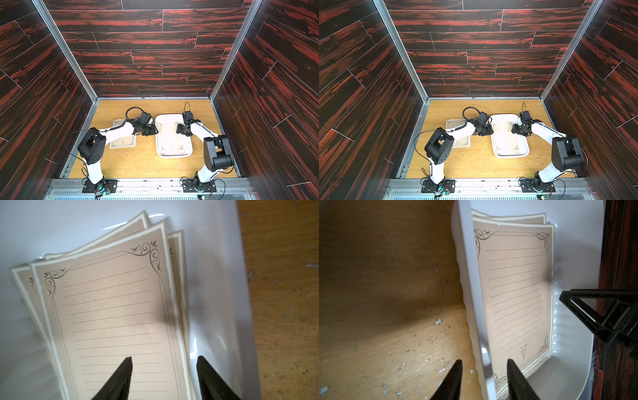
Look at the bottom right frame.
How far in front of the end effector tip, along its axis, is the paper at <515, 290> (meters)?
Approximately 0.109 meters.

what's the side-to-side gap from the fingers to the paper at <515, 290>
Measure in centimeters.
About 5.6 centimeters to the right, I think.

